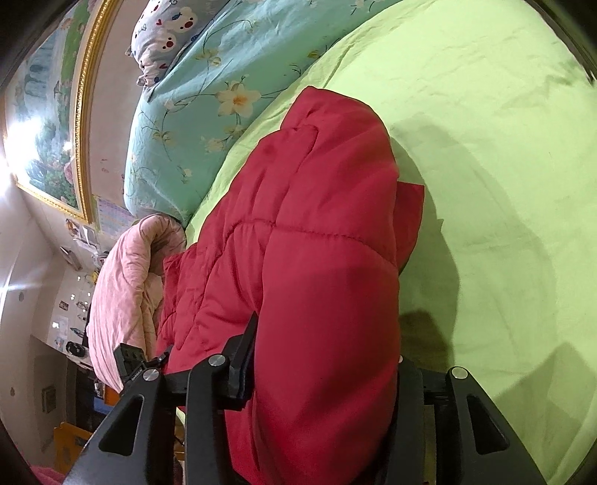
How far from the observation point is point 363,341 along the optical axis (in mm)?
67

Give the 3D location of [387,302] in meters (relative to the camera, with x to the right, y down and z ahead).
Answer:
(0.030, 0.016, 0.075)

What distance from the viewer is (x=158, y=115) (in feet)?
1.414

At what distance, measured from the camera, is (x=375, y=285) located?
0.247 ft

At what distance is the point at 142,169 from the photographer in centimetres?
58.1

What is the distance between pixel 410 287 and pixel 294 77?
1.595ft

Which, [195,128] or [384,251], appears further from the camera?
[195,128]

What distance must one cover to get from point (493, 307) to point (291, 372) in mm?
98

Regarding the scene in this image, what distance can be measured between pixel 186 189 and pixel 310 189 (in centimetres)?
71.2

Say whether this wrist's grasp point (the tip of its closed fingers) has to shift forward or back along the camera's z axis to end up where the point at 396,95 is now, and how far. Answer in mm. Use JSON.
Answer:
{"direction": "forward", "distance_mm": 63}

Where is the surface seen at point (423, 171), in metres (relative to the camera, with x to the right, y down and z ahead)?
(0.091, -0.063, 0.146)

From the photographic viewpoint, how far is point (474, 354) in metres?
0.081

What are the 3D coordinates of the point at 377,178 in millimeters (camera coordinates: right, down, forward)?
(34, -35, 95)

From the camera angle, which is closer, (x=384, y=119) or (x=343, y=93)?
(x=384, y=119)

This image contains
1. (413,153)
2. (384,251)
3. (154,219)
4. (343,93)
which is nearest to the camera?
(384,251)

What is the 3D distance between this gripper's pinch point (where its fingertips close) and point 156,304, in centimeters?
77.8

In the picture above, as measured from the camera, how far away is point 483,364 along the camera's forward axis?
75mm

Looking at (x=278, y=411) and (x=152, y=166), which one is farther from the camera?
(x=152, y=166)

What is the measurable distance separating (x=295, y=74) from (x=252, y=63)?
0.316 ft

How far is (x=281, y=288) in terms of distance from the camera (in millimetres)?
84

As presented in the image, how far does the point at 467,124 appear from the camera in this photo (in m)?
0.118

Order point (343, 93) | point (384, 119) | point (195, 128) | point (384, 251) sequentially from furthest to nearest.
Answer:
point (195, 128), point (343, 93), point (384, 119), point (384, 251)

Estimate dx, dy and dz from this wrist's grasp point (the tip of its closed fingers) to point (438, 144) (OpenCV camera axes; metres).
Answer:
(0.105, -0.123, 0.010)

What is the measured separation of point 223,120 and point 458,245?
0.565 metres

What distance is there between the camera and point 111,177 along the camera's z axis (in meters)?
0.871

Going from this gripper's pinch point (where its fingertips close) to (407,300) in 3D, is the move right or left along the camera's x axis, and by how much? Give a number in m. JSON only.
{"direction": "right", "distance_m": 0.063}

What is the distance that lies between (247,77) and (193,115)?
0.174 m
